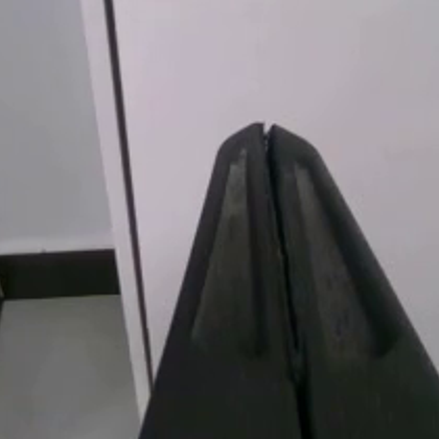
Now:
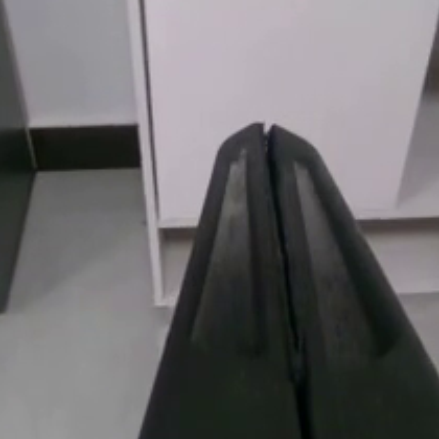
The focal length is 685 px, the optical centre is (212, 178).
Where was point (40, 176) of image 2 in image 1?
[9, 306]
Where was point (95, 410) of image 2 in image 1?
out of view
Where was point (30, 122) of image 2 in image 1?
out of view
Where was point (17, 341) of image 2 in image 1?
out of view
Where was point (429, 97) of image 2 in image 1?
out of view
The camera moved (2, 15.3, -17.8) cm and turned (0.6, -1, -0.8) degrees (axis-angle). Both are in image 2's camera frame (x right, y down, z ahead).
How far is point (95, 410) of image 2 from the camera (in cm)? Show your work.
In image 1: out of view, so can't triangulate
Depth: about 67.2 cm
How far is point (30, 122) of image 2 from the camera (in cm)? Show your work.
In image 1: out of view, so can't triangulate
Depth: about 90.4 cm
